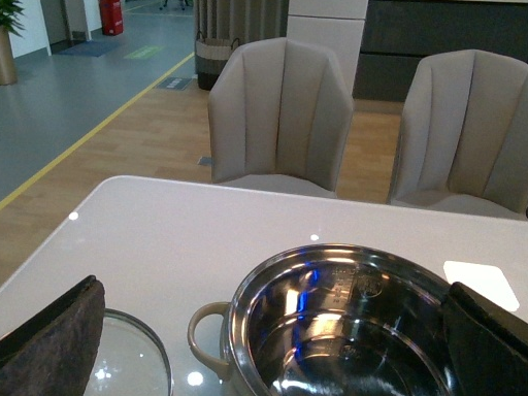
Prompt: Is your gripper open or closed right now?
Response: My gripper is open, with its two dark fingers spread wide apart.

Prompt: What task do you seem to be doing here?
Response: I seem to be handling cookware on a white table, perhaps about to put a glass lid on a pot.

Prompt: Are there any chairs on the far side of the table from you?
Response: Yes, there are padded chairs on the far side of the table.

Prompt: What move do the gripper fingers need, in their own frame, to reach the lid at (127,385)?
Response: I'd say 128 mm left, 338 mm down and 223 mm forward.

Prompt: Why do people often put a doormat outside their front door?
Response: People use a doormat to wipe dirt and water off their shoes before going inside.

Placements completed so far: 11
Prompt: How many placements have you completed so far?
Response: I have completed 11 placements so far.

